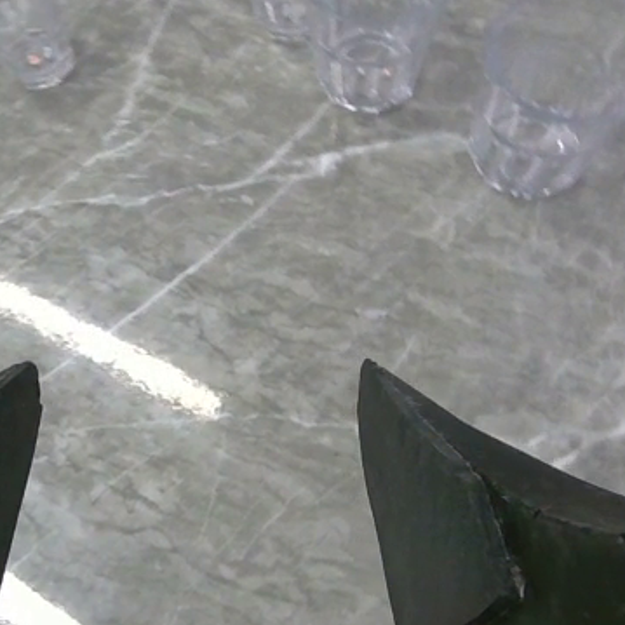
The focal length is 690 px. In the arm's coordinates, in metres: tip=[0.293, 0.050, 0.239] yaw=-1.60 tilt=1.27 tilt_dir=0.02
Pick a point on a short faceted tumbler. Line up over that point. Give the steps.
Short faceted tumbler: pixel (575, 56)
Where the gripper would land: (274, 495)
Error right in the image ≈ 0.194 m
Error up in the image ≈ 0.260 m
Image right, in the arm's axes = (cos(yaw), sin(yaw)) = (cos(-1.60), sin(-1.60)) = (-0.029, -1.000)
Image up, in the arm's axes = (-sin(yaw), cos(yaw)) = (1.000, -0.029)
Move = error right · image right + error up · image up = 0.194 · (-0.029, -1.000) + 0.260 · (1.000, -0.029) = (0.254, -0.202) m
Goal = tip + move = (0.293, 0.050) + (0.254, -0.202) = (0.547, -0.152) m
Length of the move = √(0.254² + (-0.202)²) = 0.325 m
Lined up to begin with (within 0.02 m)? 0.325 ≥ 0.02, so no
